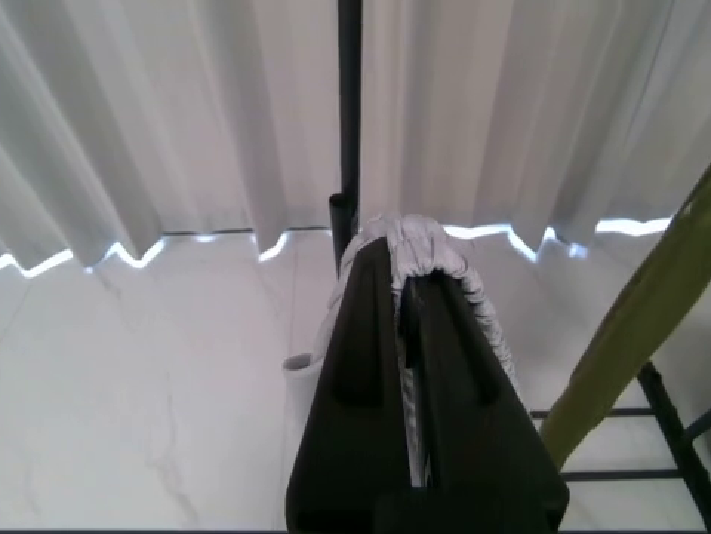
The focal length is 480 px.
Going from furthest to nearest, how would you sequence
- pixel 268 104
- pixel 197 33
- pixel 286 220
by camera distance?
pixel 286 220 > pixel 268 104 > pixel 197 33

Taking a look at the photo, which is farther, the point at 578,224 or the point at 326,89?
the point at 578,224

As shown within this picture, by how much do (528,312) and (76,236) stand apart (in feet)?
4.343

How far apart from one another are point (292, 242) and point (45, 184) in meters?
0.694

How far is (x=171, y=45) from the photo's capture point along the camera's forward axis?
3.527ft

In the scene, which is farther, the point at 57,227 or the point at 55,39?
the point at 57,227

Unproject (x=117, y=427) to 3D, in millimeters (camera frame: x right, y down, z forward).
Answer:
(-572, 388, 1147)

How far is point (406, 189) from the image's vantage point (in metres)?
1.374

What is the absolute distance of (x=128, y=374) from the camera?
4.064ft

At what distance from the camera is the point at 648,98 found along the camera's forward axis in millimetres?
1126

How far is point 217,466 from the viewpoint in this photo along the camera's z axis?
108.2 centimetres

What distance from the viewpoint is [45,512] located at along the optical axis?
1.026 m

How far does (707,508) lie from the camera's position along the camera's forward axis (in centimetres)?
99.1

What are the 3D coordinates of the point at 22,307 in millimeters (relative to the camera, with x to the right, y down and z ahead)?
(-974, 120, 1392)

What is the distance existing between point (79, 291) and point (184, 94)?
27.16 inches

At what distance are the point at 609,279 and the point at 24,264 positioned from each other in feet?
5.818

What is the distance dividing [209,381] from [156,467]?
22.9cm

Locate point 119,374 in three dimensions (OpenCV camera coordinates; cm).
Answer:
(-61.3, 27.9, 123.9)

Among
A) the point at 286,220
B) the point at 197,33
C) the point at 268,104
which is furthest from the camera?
the point at 286,220

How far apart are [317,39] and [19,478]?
3.946ft

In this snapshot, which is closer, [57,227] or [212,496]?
[212,496]

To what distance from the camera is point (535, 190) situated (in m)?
1.392

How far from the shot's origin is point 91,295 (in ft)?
4.636
